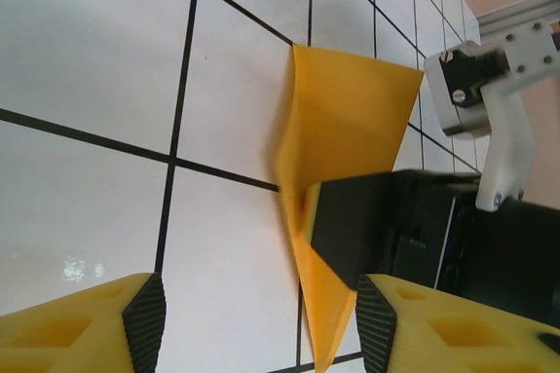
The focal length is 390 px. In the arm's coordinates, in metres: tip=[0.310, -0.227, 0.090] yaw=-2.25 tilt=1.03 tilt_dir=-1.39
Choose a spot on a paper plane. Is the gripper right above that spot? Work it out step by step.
Paper plane: pixel (345, 111)
Going straight down, the gripper lands at: (103, 274)
Gap right in the image ≈ 0.120 m
Gap up in the image ≈ 0.090 m
Image right, in the arm's axes = (cos(yaw), sin(yaw)) = (cos(-2.25), sin(-2.25)) = (-0.628, -0.778)
Image up, in the arm's axes = (-sin(yaw), cos(yaw)) = (0.778, -0.628)
Move = gap right * image right + gap up * image up = 0.120 * (-0.628, -0.778) + 0.090 * (0.778, -0.628) = (-0.005, -0.150) m
Target = tip + move = (0.310, -0.227) + (-0.005, -0.150) = (0.305, -0.377) m
Length of the move = sqrt((-0.005)^2 + (-0.150)^2) = 0.150 m
Lined up (within 0.02 m)? 0.150 >= 0.02, so no
